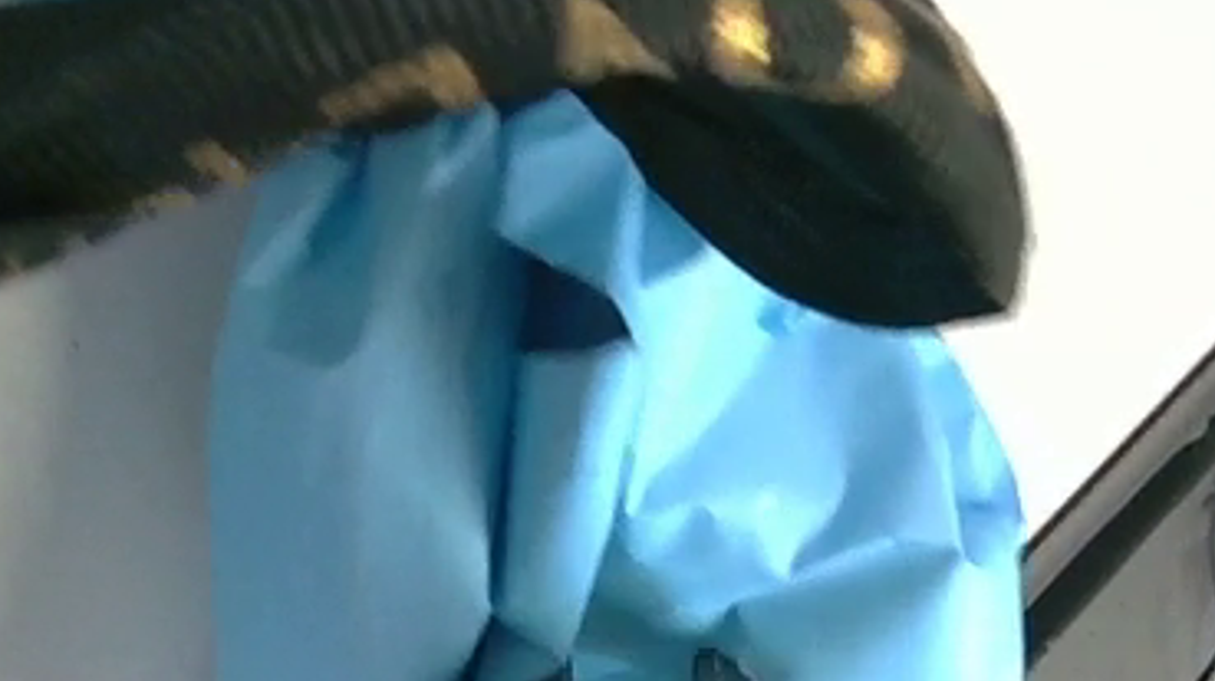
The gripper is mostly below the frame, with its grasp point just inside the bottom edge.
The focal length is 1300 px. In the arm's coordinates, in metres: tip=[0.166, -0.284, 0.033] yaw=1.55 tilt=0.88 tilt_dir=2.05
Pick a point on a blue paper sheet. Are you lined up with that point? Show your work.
Blue paper sheet: at (525, 435)
Where the gripper would land, going straight down: (625, 679)
Offset right in the picture ≈ -0.015 m
Offset up in the picture ≈ 0.036 m
Picture right, in the arm's axes = (cos(yaw), sin(yaw)) = (cos(1.55), sin(1.55)) = (0.021, 1.000)
Picture up, in the arm's axes = (-sin(yaw), cos(yaw)) = (-1.000, 0.021)
Move = offset right × picture right + offset up × picture up = -0.015 × (0.021, 1.000) + 0.036 × (-1.000, 0.021) = (-0.036, -0.014) m
Goal = tip + move = (0.166, -0.284) + (-0.036, -0.014) = (0.130, -0.298) m
Distance to move = √((-0.036)² + (-0.014)²) = 0.039 m
Lined up (within 0.02 m)? 0.039 ≥ 0.02, so no
